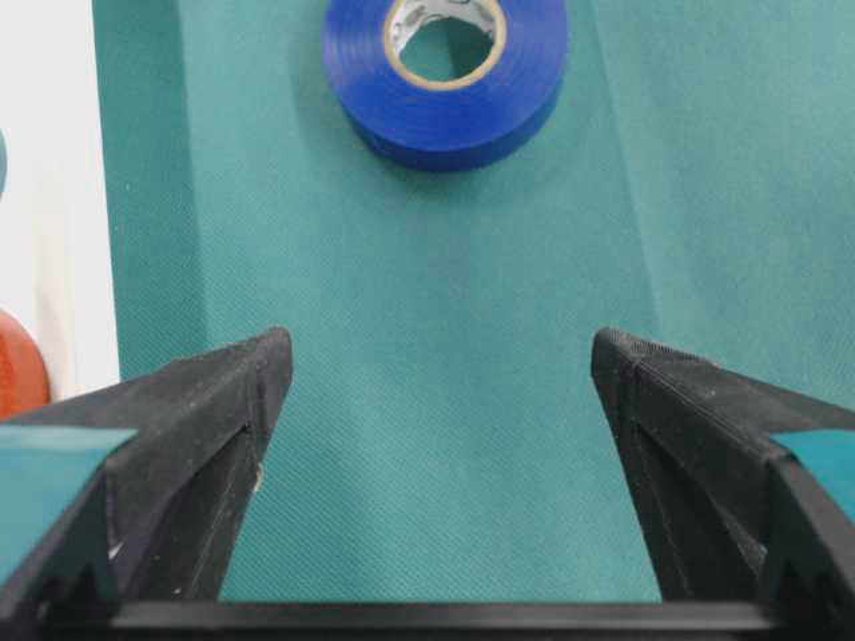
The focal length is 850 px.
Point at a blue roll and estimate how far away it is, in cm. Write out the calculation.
Location: (464, 123)
Edges: (333, 85), (560, 85)
Size in pixels = 560 - 333 = 227 px
Real size ≈ 6.6 cm
Depth = focal length · real size / size in pixels = 850 · 6.6 / 227 = 24.7 cm
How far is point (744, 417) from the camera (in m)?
0.10
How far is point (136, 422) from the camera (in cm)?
11.1
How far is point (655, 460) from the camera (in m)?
0.14
